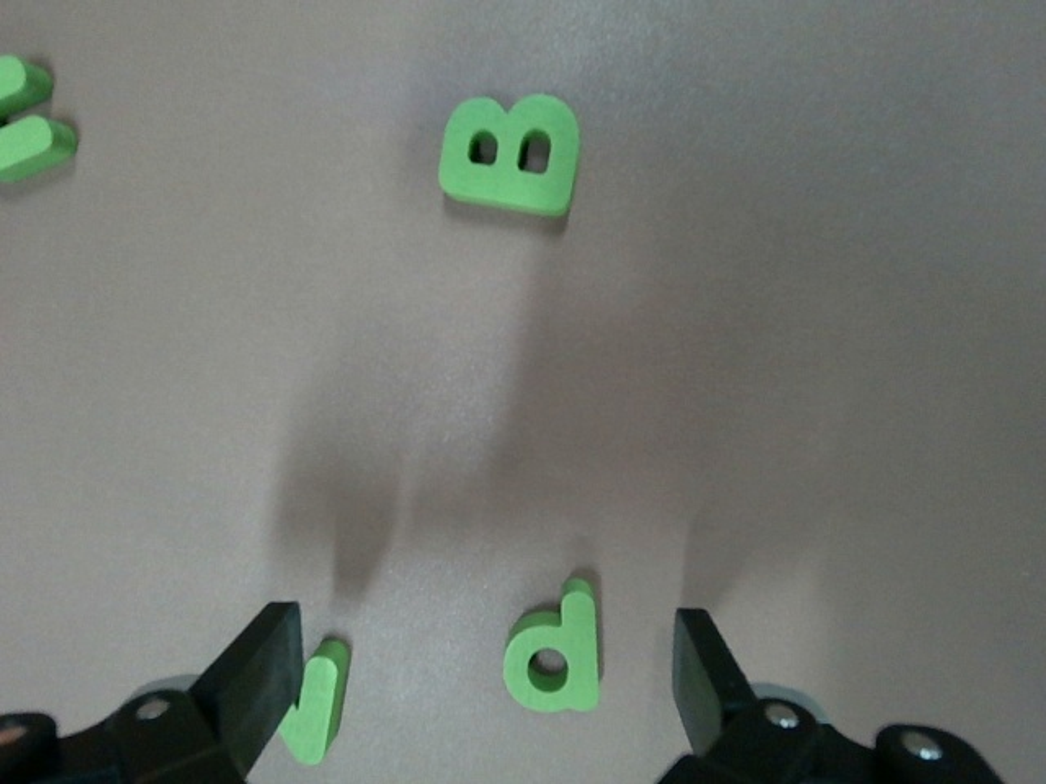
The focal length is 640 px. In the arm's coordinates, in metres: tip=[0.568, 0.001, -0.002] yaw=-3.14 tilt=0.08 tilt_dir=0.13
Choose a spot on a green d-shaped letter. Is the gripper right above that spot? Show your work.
Green d-shaped letter: at (567, 629)
Spot straight below the gripper: (489, 633)
Error right in the image ≈ 0.021 m
Error up in the image ≈ 0.004 m
Image right, in the arm's axes = (cos(yaw), sin(yaw)) = (cos(-3.14), sin(-3.14)) = (-1.000, -0.002)
Image up, in the arm's axes = (-sin(yaw), cos(yaw)) = (0.002, -1.000)
Move = error right × image right + error up × image up = 0.021 × (-1.000, -0.002) + 0.004 × (0.002, -1.000) = (-0.021, -0.004) m
Target = tip + move = (0.568, 0.001) + (-0.021, -0.004) = (0.547, -0.003) m
Distance to move = √((-0.021)² + (-0.004)²) = 0.021 m
Lined up (within 0.02 m)? 0.021 ≥ 0.02, so no
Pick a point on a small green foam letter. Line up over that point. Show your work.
Small green foam letter: at (35, 142)
Spot straight below the gripper: (489, 633)
Error right in the image ≈ -0.106 m
Error up in the image ≈ 0.126 m
Image right, in the arm's axes = (cos(yaw), sin(yaw)) = (cos(-3.14), sin(-3.14)) = (-1.000, -0.002)
Image up, in the arm's axes = (-sin(yaw), cos(yaw)) = (0.002, -1.000)
Move = error right × image right + error up × image up = -0.106 × (-1.000, -0.002) + 0.126 × (0.002, -1.000) = (0.106, -0.126) m
Target = tip + move = (0.568, 0.001) + (0.106, -0.126) = (0.674, -0.125) m
Distance to move = √(0.106² + (-0.126)²) = 0.165 m
Lined up already (within 0.02 m)? 0.165 ≥ 0.02, so no
